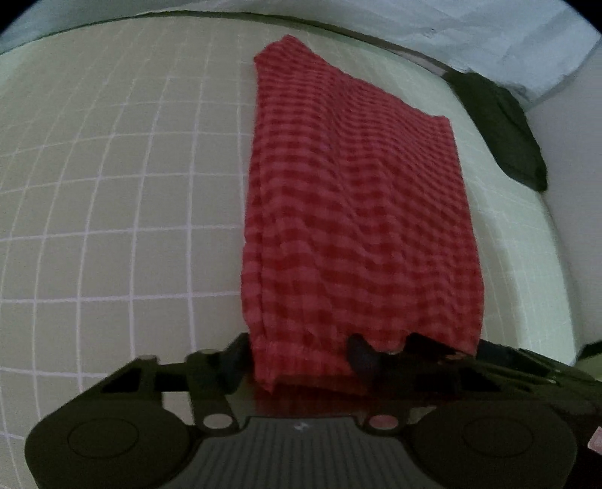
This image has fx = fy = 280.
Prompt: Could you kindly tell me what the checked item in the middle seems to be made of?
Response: It seems to be made of woven fabric.

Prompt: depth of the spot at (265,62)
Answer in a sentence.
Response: The distance from the camera to the spot at (265,62) comes out to 24.8 cm.

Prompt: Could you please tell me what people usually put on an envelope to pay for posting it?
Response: A postage stamp.

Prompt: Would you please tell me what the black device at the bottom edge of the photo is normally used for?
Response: It is normally used for gripping and picking up objects.

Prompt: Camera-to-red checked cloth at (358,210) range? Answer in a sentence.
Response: The z-distance from the camera to the red checked cloth at (358,210) is 21.6 cm.

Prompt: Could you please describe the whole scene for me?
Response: A red checked cloth lies on a pale surface marked with a grid of white lines, with black gripper parts reaching in from the bottom edge. A dark item rests near the upper right, and whitish material runs along the top of the view.

